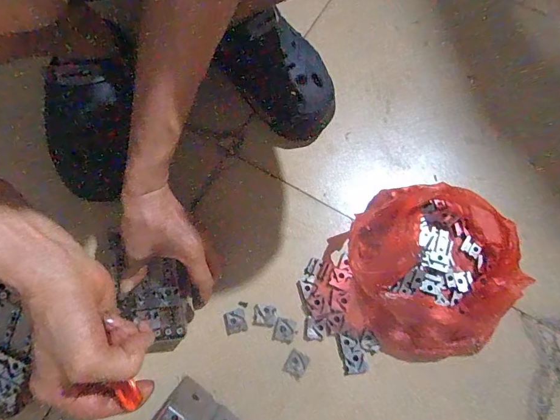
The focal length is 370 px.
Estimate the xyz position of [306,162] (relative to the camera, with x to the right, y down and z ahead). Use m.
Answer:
(0.037, -0.068, 0.527)

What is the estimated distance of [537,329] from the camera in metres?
0.482

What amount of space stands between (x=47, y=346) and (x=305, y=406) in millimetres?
298

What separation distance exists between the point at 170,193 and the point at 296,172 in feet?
0.663

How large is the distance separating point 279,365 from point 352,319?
0.345 feet

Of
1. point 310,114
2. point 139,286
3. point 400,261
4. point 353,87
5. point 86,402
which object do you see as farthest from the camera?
point 353,87

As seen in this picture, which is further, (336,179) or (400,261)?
(336,179)

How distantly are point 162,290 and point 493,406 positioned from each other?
41.6cm

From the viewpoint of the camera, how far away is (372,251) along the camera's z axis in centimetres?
47.3

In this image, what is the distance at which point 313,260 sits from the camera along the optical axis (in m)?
0.480

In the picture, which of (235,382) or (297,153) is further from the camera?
(297,153)

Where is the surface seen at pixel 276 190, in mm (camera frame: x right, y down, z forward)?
(-5, -27, 515)

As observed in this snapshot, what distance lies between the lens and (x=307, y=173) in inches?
20.55

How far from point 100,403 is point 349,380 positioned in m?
0.282

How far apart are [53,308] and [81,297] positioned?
19 millimetres

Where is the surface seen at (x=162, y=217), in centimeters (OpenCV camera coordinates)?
(-12.0, 0.8, 36.5)

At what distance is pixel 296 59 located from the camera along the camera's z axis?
1.618 ft

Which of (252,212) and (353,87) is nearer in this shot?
(252,212)

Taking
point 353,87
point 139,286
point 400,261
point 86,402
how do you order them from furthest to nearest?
1. point 353,87
2. point 400,261
3. point 139,286
4. point 86,402

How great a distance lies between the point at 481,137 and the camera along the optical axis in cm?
65.4

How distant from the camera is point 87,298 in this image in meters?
0.257

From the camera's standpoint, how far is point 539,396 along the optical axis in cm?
46.4

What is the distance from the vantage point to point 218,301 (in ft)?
1.483
